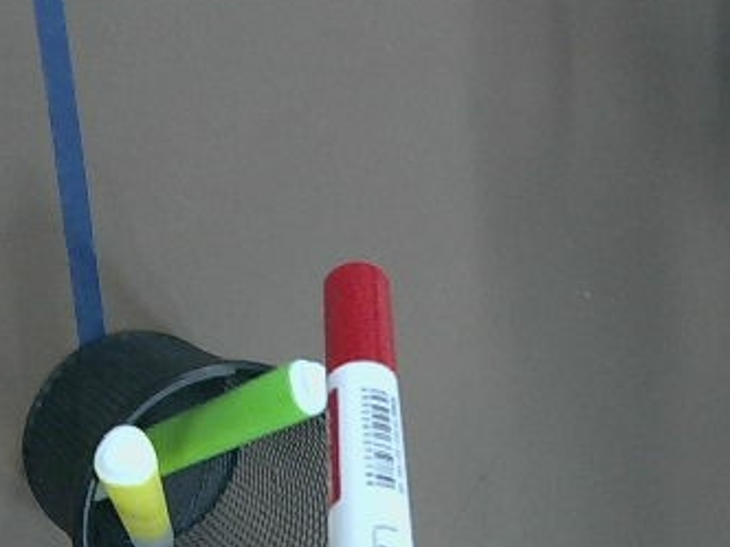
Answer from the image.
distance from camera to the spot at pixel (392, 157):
42 centimeters
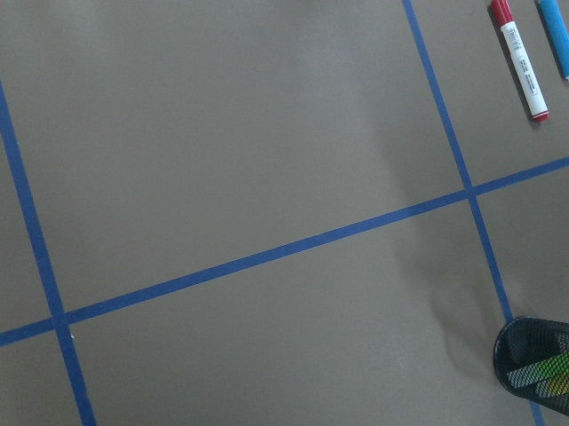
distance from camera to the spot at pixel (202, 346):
36 centimeters
